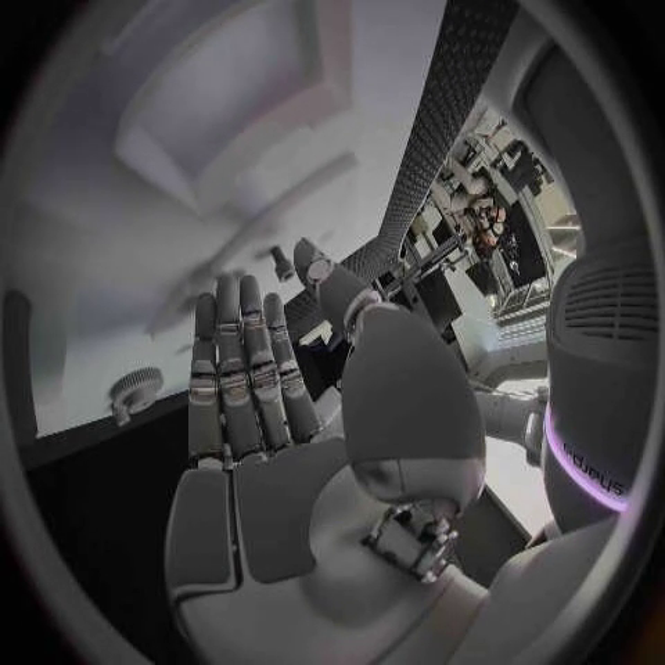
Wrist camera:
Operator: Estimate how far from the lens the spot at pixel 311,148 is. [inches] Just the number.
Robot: 2.9
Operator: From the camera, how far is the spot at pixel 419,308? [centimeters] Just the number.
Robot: 111.0
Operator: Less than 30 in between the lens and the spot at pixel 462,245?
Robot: No
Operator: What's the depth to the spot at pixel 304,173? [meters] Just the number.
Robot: 0.085
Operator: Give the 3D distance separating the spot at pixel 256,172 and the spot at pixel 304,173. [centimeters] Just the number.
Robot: 2.7
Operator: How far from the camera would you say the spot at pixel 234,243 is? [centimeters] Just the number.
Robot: 9.7
